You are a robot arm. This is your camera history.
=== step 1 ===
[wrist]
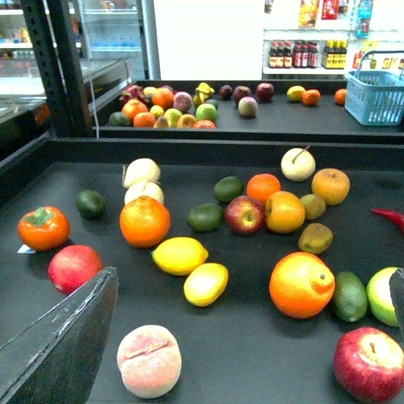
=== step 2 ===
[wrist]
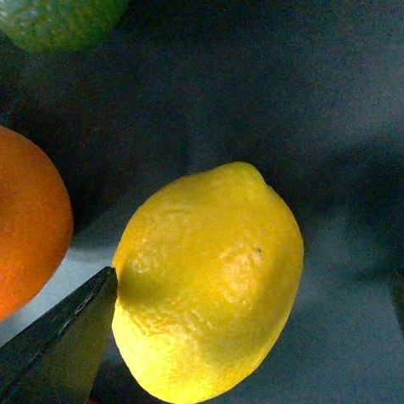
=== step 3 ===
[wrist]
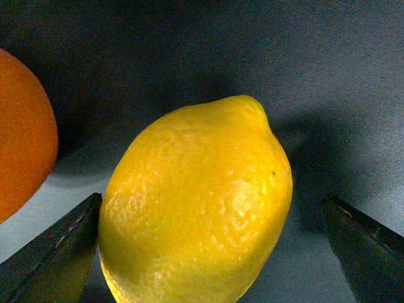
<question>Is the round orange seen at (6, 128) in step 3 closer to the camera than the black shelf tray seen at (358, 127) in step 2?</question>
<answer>Yes</answer>
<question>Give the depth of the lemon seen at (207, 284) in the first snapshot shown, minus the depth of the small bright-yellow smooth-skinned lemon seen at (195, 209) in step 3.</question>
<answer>18.2 in</answer>
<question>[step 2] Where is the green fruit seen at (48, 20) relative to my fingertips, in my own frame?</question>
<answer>Left by 2.6 in, then up by 2.7 in, then forward by 1.9 in</answer>
